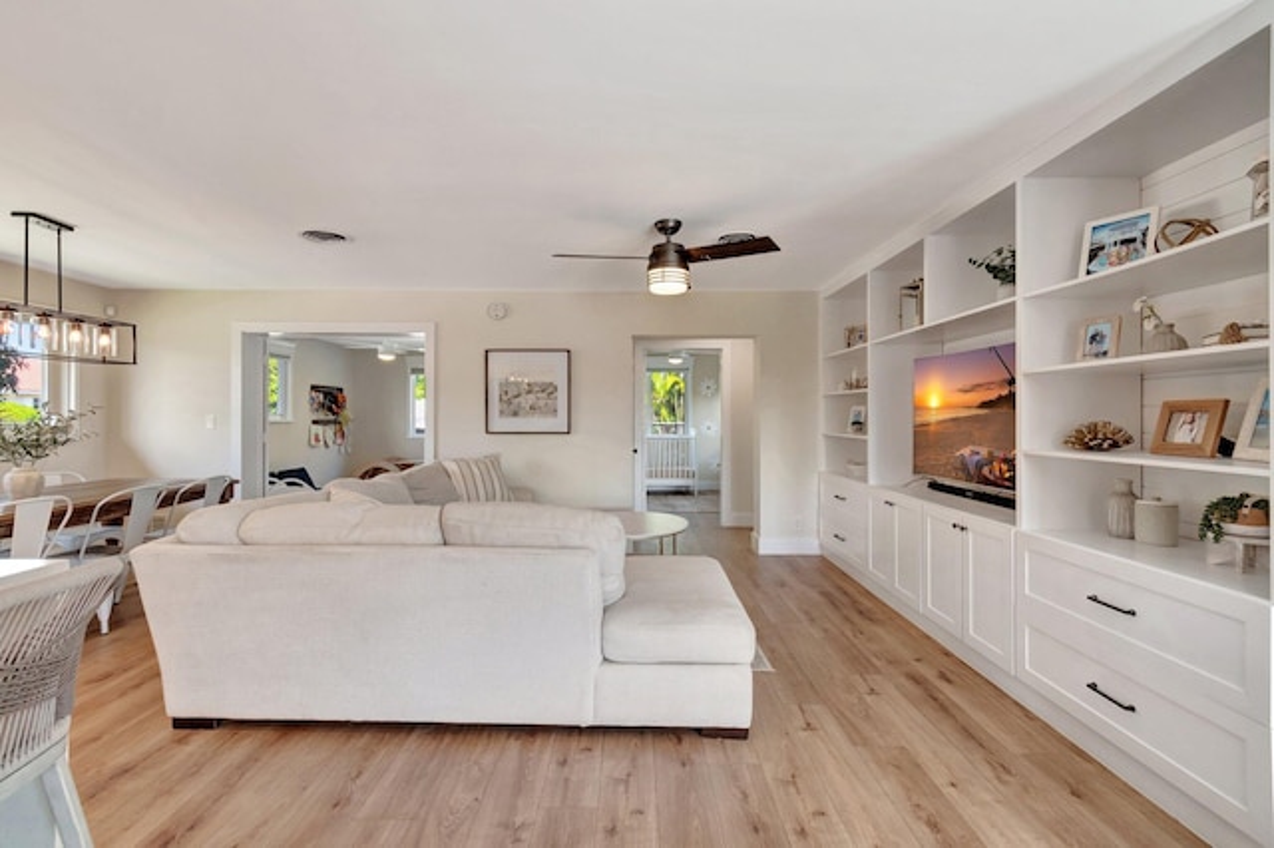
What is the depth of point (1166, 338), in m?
2.139
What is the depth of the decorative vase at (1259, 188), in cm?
171.8
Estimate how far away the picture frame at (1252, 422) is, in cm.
188.4
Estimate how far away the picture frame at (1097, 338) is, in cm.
238.2
